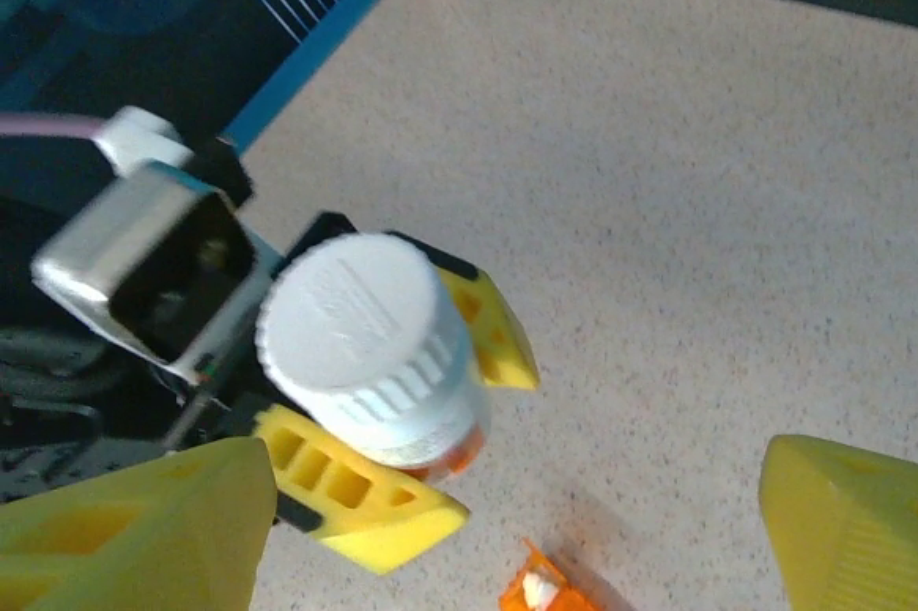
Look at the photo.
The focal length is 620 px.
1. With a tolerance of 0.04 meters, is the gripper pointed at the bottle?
Yes
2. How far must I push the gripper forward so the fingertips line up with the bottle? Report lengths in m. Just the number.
0.034
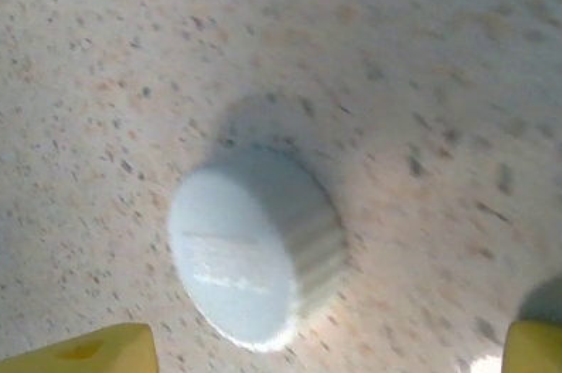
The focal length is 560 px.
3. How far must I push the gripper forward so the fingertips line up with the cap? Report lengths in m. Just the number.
0.020
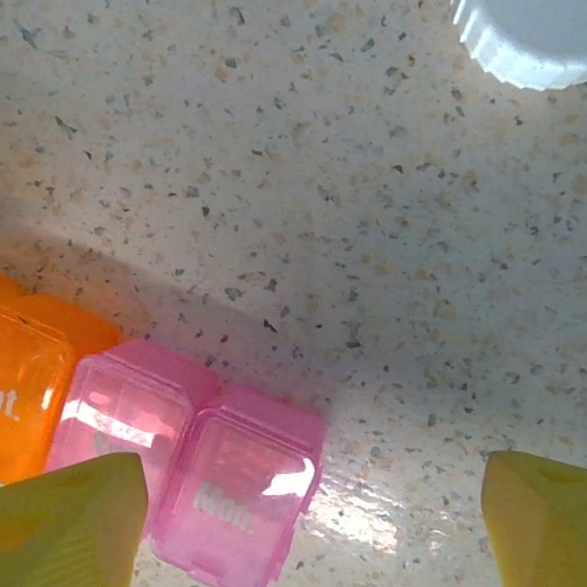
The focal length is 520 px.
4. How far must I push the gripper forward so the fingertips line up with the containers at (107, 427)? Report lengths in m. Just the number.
0.018
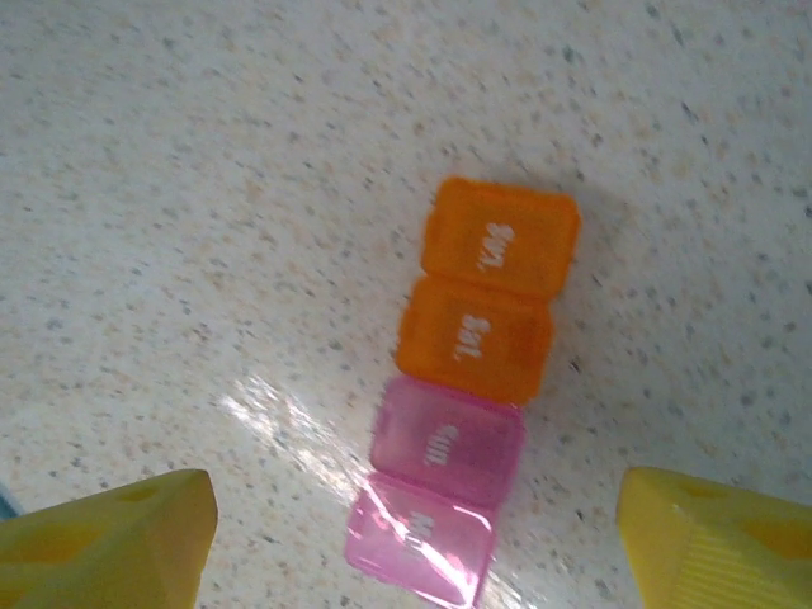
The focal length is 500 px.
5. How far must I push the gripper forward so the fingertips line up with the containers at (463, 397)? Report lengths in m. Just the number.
0.043
